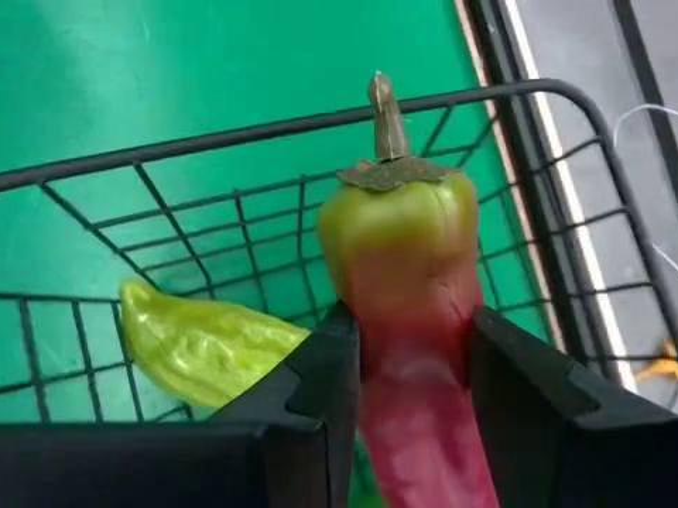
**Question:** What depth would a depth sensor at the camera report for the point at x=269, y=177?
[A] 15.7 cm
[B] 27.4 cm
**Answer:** [B]

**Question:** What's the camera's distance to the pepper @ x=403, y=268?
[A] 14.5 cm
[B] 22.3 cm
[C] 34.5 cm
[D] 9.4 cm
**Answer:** [D]

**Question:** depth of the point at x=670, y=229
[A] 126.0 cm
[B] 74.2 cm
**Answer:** [A]

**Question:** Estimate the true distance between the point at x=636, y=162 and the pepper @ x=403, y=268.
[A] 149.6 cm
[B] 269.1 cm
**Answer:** [A]

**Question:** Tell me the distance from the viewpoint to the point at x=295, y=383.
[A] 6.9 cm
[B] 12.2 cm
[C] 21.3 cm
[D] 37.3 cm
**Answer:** [A]

